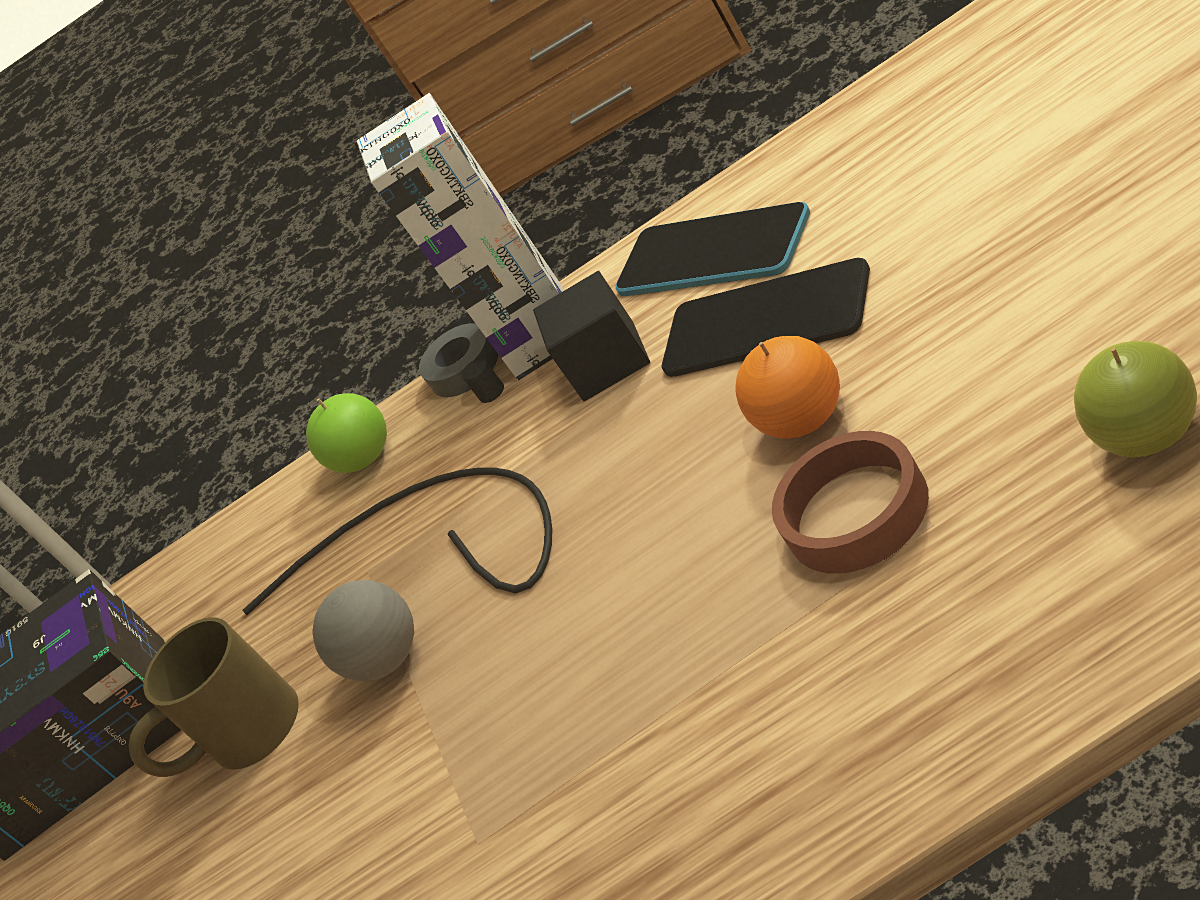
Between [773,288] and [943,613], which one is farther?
[773,288]

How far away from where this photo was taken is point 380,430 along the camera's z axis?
1.330 meters

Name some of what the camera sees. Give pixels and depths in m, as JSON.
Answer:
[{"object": "ball", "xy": [363, 630], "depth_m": 1.126}, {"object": "box", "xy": [463, 229], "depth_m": 1.246}]

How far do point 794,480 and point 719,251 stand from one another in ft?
0.934

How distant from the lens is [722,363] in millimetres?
1215

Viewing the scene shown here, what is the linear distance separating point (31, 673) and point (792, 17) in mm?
2311

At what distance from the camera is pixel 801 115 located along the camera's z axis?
9.683 feet

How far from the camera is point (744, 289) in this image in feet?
4.105

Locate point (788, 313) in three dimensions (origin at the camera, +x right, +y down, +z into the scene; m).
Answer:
(0.130, -0.094, 1.207)

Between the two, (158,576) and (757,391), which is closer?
(757,391)

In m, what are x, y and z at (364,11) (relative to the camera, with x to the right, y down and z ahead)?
(-0.394, -0.734, 2.924)

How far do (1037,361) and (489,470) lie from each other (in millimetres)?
402

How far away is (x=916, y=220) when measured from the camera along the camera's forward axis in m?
1.222

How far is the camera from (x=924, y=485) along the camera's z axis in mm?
1035

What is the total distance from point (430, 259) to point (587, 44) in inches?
76.53

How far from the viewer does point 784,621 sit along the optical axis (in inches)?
40.36

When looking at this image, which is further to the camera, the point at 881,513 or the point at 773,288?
the point at 773,288

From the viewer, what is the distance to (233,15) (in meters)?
4.642
